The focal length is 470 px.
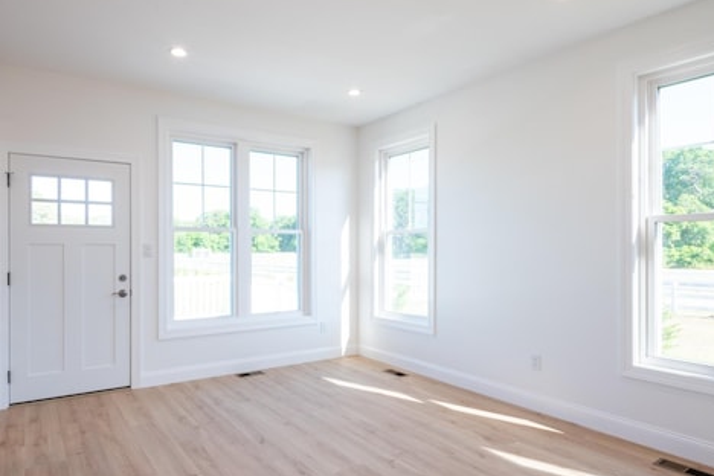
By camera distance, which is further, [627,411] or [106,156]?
[106,156]

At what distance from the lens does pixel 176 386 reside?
161 inches

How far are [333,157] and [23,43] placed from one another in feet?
10.2

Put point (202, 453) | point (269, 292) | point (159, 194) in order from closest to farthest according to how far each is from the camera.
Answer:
point (202, 453) < point (159, 194) < point (269, 292)

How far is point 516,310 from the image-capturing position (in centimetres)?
390

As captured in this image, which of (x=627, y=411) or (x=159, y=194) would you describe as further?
(x=159, y=194)

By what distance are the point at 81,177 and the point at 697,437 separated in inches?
187

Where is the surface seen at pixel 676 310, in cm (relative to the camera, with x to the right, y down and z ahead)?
(203, 47, 319)

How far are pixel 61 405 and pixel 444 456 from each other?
297 cm

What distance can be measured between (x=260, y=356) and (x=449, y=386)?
190cm

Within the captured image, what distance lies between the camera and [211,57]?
3.53 meters

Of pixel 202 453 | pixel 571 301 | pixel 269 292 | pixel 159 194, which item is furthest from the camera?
pixel 269 292

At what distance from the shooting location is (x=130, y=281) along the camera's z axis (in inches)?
158

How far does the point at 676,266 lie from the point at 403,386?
2.29 metres

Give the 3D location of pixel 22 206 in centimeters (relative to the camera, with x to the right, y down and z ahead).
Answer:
(-270, -25, 356)

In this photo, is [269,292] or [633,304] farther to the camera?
[269,292]

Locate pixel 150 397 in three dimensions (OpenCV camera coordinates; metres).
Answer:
(-1.75, 1.34, 3.79)

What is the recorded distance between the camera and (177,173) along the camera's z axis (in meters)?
4.41

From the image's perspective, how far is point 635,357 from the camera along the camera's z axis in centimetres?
322

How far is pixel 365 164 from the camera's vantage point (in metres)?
5.51

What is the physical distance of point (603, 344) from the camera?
337 centimetres

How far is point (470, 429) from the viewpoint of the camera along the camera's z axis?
10.9 ft

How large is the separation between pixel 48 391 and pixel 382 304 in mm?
3344
